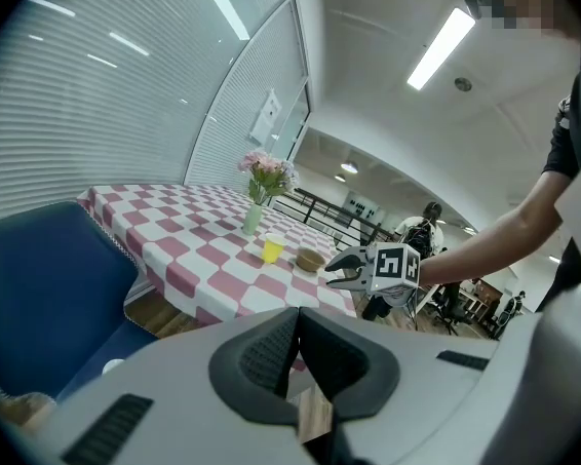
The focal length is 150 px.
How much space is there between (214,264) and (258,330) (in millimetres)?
345

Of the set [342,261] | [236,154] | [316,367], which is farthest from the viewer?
[236,154]

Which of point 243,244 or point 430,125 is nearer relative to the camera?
point 243,244

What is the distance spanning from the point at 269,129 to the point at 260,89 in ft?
1.727

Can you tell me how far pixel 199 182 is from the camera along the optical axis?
103.0 centimetres

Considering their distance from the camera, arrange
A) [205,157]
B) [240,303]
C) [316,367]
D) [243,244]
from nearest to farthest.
[316,367]
[240,303]
[243,244]
[205,157]

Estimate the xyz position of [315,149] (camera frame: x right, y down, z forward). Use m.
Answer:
(0.693, -2.386, 4.068)

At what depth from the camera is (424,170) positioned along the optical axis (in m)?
2.459

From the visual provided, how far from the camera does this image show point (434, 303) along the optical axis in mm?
2423

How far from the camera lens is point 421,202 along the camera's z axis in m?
3.546

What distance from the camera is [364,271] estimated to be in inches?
11.83

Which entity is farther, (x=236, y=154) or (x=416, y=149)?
(x=416, y=149)

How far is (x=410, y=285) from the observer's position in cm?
21.6

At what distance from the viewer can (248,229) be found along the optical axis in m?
0.629

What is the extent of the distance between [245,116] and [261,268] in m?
1.306

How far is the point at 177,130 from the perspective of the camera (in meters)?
0.663

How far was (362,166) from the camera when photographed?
380.9 cm

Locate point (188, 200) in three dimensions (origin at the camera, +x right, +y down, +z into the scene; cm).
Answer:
(-49.8, -15.3, 68.0)

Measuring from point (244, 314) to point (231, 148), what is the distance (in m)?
1.323

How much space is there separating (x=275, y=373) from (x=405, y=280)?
0.777 ft

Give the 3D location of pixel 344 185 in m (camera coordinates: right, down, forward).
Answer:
(1.549, -1.377, 4.209)

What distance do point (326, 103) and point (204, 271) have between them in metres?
3.645

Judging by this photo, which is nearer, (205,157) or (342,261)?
(342,261)
